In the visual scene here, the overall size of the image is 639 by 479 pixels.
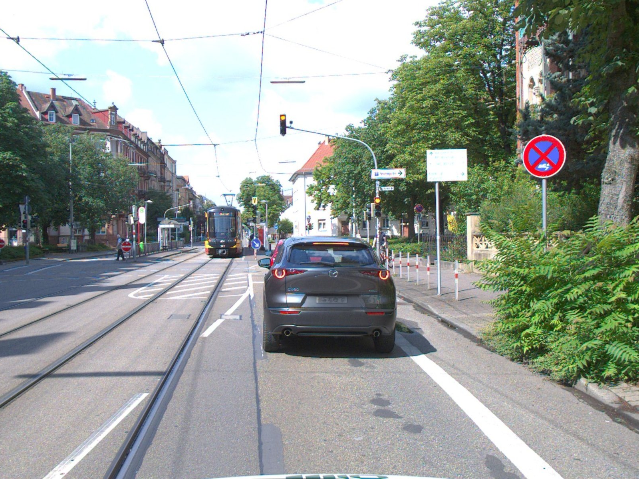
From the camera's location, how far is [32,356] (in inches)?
328

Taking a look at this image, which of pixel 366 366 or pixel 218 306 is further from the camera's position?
pixel 218 306

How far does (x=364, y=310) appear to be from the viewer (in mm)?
8084

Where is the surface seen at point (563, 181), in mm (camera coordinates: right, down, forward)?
(5960, -1355, 15926)

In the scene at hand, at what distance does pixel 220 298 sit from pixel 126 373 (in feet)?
28.6

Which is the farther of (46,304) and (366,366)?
(46,304)

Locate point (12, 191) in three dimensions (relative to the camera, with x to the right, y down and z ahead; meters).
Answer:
(-22.53, -3.38, 46.66)

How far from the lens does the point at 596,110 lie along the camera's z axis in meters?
8.22

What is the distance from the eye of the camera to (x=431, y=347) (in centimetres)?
953

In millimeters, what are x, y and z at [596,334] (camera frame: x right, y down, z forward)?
(2925, 960, 6914)

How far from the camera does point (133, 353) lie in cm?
848

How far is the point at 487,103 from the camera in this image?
116 ft

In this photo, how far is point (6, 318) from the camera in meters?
12.6

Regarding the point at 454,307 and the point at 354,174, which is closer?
the point at 454,307

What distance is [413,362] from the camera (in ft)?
26.7

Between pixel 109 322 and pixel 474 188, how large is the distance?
15453 mm

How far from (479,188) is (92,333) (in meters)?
16.2

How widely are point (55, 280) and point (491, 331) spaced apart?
19.7 m

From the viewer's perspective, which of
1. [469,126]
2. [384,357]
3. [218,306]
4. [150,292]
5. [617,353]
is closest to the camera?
[617,353]

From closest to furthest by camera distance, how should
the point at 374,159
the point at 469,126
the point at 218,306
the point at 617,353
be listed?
the point at 617,353
the point at 218,306
the point at 469,126
the point at 374,159

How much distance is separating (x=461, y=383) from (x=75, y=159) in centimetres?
6648

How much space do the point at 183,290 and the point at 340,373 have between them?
11229 millimetres

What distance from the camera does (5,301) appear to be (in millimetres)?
16335
